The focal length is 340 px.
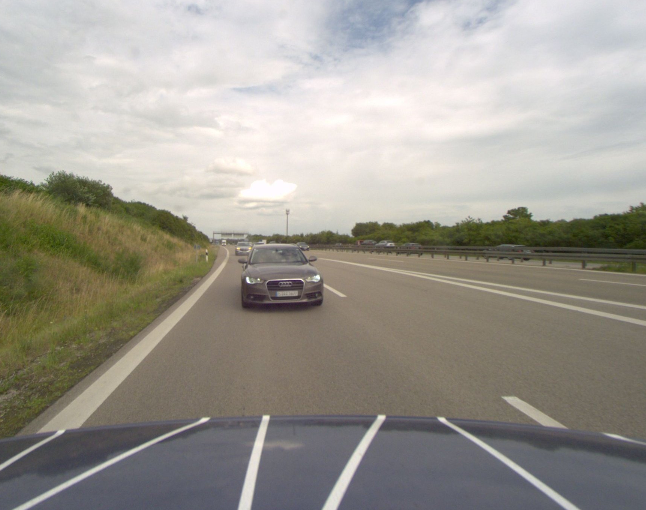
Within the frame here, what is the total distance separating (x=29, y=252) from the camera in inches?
426

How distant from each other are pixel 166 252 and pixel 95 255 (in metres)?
13.4

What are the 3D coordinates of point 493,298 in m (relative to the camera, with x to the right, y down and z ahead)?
(4.40, 1.13, 10.09)

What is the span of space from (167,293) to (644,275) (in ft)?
62.1

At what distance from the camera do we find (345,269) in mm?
18950

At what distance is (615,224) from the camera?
3773cm

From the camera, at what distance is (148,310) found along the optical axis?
7.91 metres

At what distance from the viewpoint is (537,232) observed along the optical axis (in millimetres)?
45134

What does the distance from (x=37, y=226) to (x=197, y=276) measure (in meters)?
7.90

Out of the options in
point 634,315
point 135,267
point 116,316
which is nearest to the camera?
point 116,316

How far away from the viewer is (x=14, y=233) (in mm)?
11463

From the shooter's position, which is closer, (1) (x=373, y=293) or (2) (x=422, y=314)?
(2) (x=422, y=314)

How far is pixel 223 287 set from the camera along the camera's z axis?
12150mm

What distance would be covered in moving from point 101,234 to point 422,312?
64.6 ft

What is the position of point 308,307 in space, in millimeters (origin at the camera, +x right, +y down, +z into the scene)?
(-398, 1134, 7576)

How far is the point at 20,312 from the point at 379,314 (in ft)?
28.0

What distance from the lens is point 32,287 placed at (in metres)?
7.80

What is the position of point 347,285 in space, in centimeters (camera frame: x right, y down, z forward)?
(74, 110, 1278)

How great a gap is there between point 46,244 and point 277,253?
10179 millimetres

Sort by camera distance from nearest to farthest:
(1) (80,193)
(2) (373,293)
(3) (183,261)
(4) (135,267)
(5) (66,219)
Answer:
(2) (373,293)
(4) (135,267)
(5) (66,219)
(3) (183,261)
(1) (80,193)

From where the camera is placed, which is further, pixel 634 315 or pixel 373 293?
pixel 373 293

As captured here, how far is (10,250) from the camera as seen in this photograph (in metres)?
9.74
